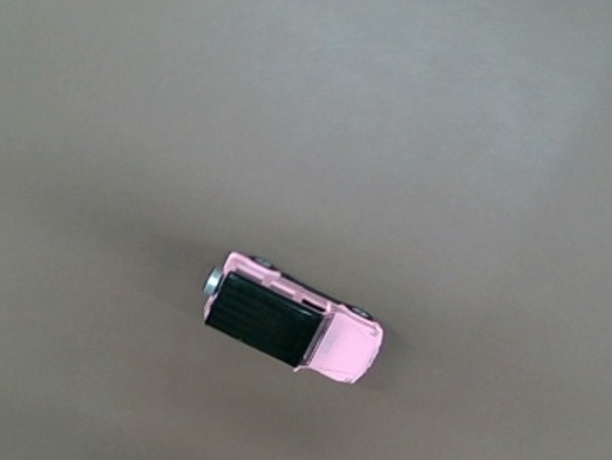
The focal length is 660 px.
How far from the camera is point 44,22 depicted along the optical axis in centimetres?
46.3

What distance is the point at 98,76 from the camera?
0.47 metres

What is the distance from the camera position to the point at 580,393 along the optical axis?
1.602 ft

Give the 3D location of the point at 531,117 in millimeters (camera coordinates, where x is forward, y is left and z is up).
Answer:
(463, -156, 77)

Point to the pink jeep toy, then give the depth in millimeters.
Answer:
(292,320), 436 millimeters

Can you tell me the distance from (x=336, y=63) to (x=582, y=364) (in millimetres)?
286

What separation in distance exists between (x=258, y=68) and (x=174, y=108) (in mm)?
66

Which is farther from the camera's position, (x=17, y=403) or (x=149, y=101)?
(x=17, y=403)

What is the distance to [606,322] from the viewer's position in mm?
480

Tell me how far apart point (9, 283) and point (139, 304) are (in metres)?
0.10

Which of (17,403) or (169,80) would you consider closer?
(169,80)

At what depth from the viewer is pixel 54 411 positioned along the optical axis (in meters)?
0.50

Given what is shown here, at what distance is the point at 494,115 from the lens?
0.46 meters

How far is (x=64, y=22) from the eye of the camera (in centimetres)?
46.3

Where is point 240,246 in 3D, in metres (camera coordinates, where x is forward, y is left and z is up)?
(0.481, 0.048, -0.013)

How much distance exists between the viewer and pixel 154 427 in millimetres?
502

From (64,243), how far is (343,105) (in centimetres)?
22.7
